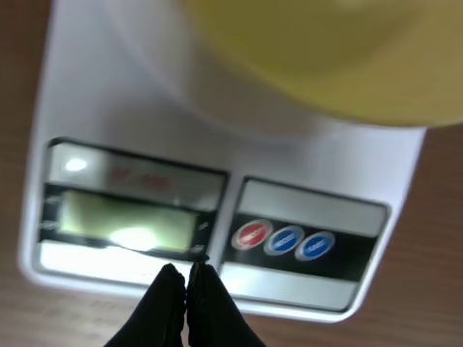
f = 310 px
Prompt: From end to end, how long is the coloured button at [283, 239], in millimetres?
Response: My estimate is 16 millimetres.

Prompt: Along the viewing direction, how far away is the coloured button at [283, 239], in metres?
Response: Estimated at 0.130 metres.

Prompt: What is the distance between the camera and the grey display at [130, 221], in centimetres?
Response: The camera is 12.2 centimetres from the grey display at [130, 221].

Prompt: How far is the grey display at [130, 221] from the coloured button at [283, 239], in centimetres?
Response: Roughly 6.3 centimetres.

